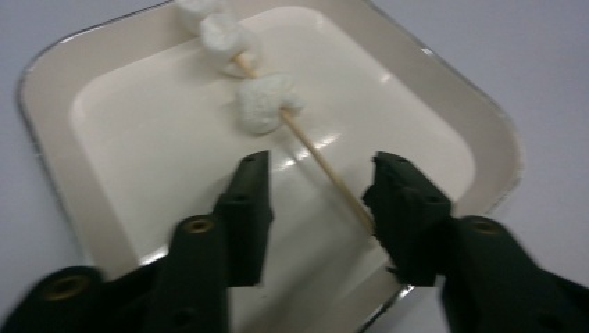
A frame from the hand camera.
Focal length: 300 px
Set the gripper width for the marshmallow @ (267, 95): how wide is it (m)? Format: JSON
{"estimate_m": 0.024}
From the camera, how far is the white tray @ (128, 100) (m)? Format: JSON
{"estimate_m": 0.132}
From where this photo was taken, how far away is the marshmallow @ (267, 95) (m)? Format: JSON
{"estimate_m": 0.120}
